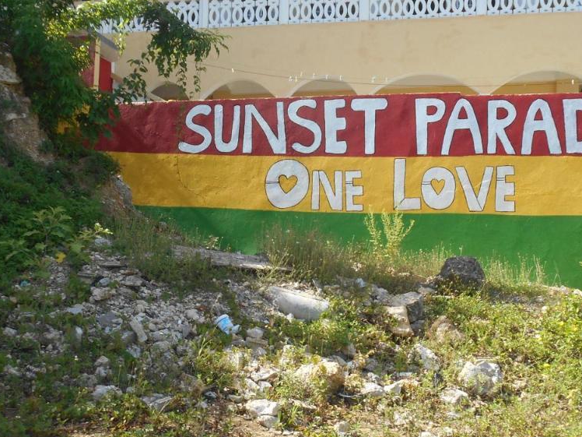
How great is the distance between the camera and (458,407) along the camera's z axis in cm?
453

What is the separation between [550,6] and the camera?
1175cm

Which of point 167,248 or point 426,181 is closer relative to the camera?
point 167,248

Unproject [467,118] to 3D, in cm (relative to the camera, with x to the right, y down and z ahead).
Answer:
(190, -108, 792)

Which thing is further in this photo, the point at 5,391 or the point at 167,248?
the point at 167,248

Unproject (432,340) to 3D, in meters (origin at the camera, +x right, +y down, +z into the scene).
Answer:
(1.08, 0.92, 5.53)

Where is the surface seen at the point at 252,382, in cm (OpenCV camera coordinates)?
(-24, 102, 458)

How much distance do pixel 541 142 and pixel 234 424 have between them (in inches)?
202

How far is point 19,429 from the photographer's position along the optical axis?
137 inches

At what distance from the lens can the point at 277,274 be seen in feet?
20.7

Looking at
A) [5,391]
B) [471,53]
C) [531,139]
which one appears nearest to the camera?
[5,391]

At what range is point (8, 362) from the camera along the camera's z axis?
14.1 ft

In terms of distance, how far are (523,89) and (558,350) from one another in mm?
8896

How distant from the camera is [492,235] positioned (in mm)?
7708

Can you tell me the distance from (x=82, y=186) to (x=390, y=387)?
14.5 ft

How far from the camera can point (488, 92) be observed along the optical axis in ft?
39.4

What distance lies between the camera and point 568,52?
11560mm

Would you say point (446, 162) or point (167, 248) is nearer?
point (167, 248)

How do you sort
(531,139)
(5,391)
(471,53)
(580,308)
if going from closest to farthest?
(5,391), (580,308), (531,139), (471,53)

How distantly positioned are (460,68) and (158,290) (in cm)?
783

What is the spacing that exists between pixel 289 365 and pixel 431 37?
8485 millimetres

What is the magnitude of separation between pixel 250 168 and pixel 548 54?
595 centimetres

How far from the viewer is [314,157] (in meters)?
8.18
